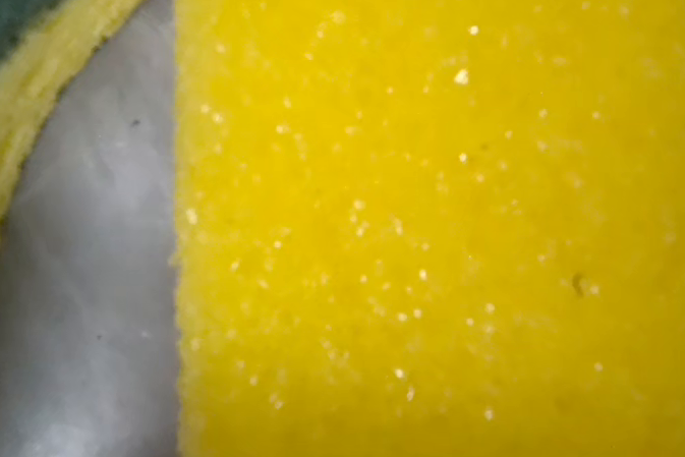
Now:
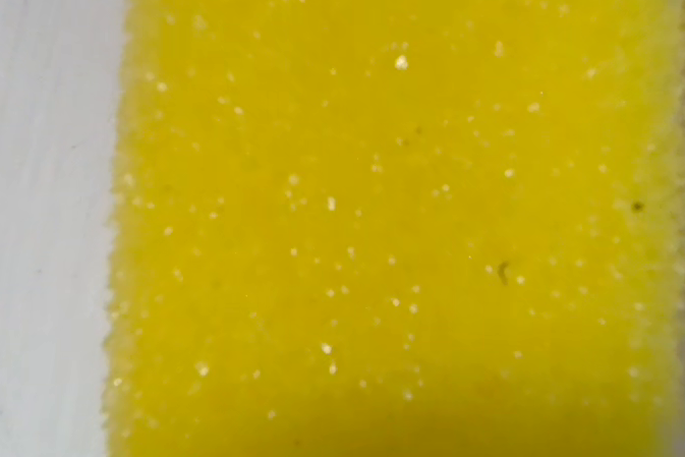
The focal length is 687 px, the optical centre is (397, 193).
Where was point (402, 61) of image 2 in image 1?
moved
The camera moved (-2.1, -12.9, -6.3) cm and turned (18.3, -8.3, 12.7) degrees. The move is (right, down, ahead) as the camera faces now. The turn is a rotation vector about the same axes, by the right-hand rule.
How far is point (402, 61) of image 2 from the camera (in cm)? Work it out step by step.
Match in image 1: it moved, so can't triangulate
Depth ≈ 8.0 cm
